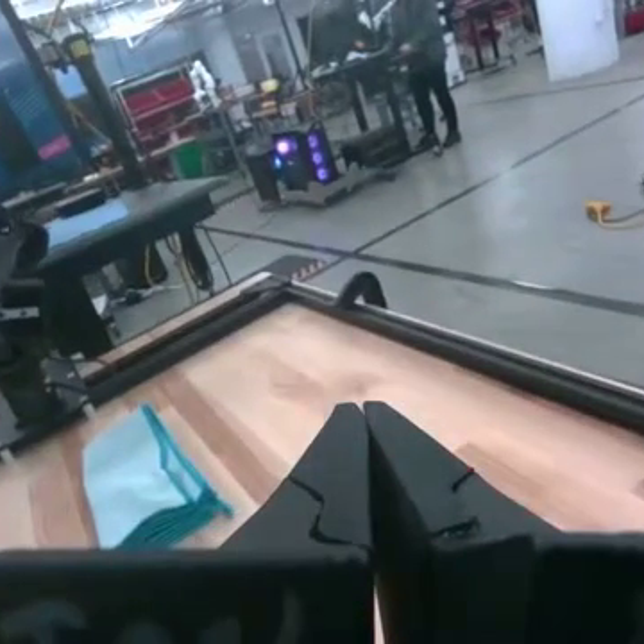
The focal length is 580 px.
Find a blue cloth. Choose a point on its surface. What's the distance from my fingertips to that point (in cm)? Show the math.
Where the fingertips would meet: pixel (353, 423), depth ≈ 10.9 cm
Blue cloth: pixel (154, 473), depth ≈ 53.7 cm
Forward = object depth - fingertip depth = 53.7 - 10.9 = 42.8 cm
Right of the fingertips ≈ -14.3 cm
Down from the fingertips ≈ 11.9 cm
Total distance = √(forward² + right² + down²) = √(42.8² + (-14.3)² + 11.9²) = 46.7 cm
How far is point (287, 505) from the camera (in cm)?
6.6
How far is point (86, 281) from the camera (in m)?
1.071
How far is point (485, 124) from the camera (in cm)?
519.8
